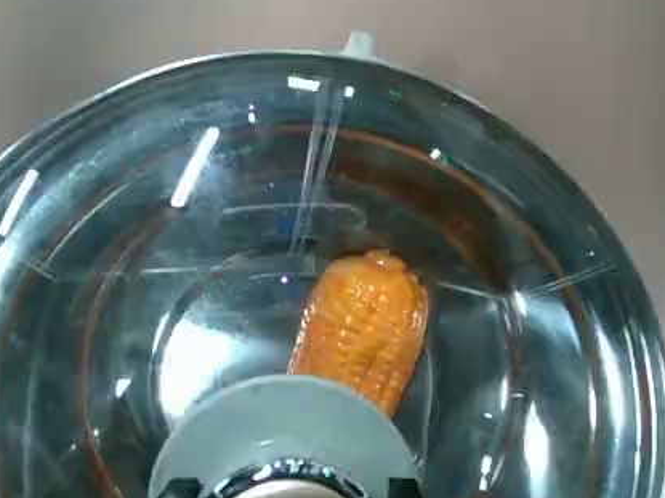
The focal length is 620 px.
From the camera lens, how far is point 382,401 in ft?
0.79

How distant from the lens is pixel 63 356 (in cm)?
21.5

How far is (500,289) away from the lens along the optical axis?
22.4cm

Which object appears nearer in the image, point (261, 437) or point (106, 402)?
point (261, 437)

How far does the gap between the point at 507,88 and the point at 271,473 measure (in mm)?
258

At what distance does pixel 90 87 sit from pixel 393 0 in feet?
0.52

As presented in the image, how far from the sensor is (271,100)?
19.7 cm

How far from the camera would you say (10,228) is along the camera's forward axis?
0.615 feet

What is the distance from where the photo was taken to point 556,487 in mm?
209

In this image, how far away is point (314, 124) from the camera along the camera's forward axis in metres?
0.20

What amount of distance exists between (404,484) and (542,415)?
3.91 inches

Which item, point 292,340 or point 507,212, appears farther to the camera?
point 292,340

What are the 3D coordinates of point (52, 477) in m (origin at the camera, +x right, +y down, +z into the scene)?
(-0.098, 0.080, 0.208)

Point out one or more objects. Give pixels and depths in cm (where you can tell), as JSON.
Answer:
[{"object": "glass lid", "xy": [132, 232]}, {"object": "corn", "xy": [361, 325], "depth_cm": 24.0}]

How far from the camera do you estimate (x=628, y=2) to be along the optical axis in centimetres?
32.9

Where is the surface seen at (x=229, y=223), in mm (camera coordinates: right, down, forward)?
(-39, -9, 236)

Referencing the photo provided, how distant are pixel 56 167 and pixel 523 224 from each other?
148mm
